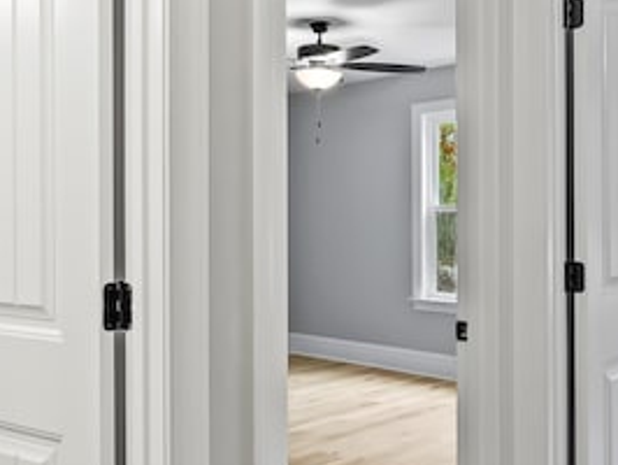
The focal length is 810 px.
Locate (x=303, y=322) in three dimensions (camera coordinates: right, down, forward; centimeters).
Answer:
(-7, 83, 750)

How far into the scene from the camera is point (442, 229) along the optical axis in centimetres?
663

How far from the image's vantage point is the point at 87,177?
4.78 feet

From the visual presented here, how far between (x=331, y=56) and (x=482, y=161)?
119 inches

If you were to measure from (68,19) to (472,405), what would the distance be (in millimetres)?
1516

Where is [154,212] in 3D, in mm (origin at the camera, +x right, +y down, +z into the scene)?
(-281, -36, 1433)

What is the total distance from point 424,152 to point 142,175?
5338 millimetres

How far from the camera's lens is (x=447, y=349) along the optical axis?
647cm

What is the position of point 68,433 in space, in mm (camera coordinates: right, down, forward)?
(-460, 383, 1505)

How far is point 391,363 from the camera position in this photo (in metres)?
6.82

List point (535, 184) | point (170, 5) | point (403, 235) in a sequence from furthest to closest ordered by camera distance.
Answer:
point (403, 235) > point (535, 184) > point (170, 5)

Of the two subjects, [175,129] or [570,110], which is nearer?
[175,129]

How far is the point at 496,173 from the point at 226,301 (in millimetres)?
1030

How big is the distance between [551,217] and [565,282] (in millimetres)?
198

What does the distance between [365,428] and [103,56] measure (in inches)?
153

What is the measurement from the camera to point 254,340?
5.24 ft

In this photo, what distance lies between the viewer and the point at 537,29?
2.26 metres

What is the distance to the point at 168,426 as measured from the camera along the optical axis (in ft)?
4.71

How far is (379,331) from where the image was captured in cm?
691

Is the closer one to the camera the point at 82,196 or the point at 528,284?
the point at 82,196

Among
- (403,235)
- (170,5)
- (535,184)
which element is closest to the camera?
(170,5)

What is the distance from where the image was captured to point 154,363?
4.72 ft

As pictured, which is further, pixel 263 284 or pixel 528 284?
pixel 528 284
